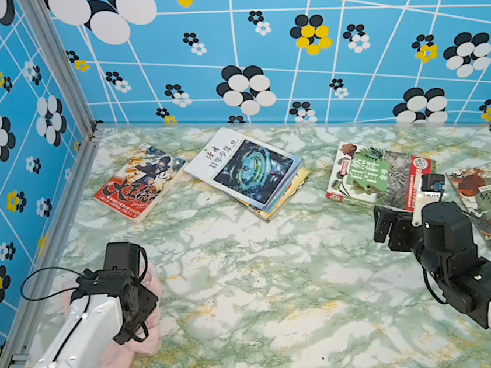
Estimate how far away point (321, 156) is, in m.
1.160
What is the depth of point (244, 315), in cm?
88.6
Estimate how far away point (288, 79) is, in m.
1.154
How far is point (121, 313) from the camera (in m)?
0.615
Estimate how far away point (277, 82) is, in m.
1.157
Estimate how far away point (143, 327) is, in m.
0.752
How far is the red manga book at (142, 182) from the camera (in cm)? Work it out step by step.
True size ~ 20.2 cm
Edges: (116, 211), (167, 152)
Size in pixels = sqrt((167 - 116)**2 + (211 - 152)**2) = 78 px
Focal length ~ 430 px
Depth = focal length * true size / size in pixels = 430 * 20.2 / 78 = 111.4 cm
